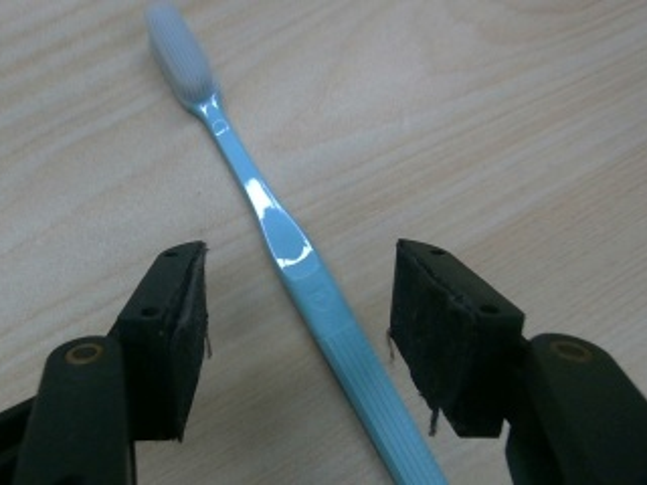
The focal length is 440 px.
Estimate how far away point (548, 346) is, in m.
0.066
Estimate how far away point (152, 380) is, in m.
0.070
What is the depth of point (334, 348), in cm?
12.1
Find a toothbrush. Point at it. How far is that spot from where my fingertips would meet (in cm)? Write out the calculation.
Where the fingertips would meet: pixel (304, 271), depth ≈ 11.4 cm
Toothbrush: pixel (182, 59), depth ≈ 12.3 cm
Forward = object depth - fingertip depth = 12.3 - 11.4 = 0.9 cm
Right of the fingertips ≈ -3.3 cm
Down from the fingertips ≈ -5.9 cm
Straight-line distance = √(forward² + right² + down²) = √(0.9² + (-3.3)² + (-5.9)²) = 6.8 cm
